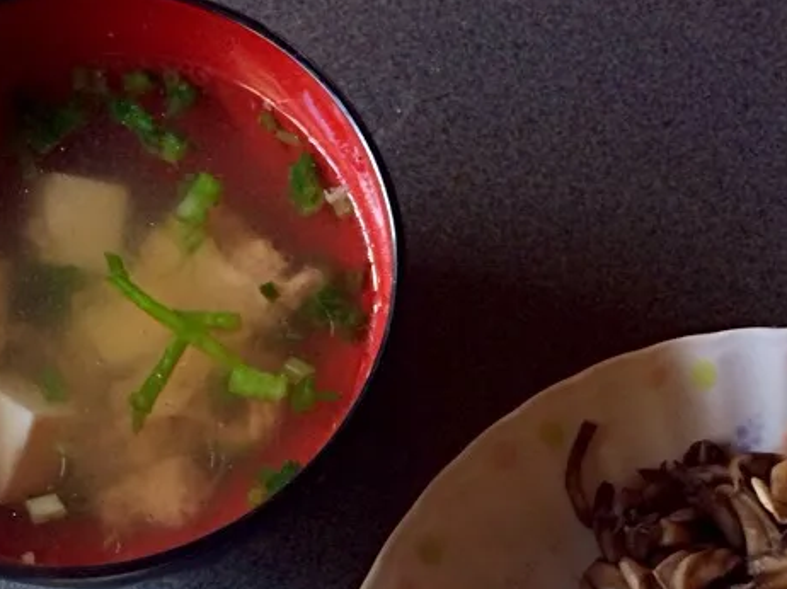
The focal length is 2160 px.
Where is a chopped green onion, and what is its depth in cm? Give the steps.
Position in the image: (200, 337)
Edge pixels: (106, 264), (285, 397)
Apparent span = √((285 − 106)² + (397 − 264)²) = 223 px
Physical span ≈ 4.2 cm
Distance from the camera = focal length × physical span / apparent span = 2160 × 4.2 / 223 = 40.7 cm
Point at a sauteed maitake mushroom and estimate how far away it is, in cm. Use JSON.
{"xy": [729, 555], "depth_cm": 41.9}
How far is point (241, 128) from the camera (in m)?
0.415
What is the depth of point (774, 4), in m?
0.465
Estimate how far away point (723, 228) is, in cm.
44.8
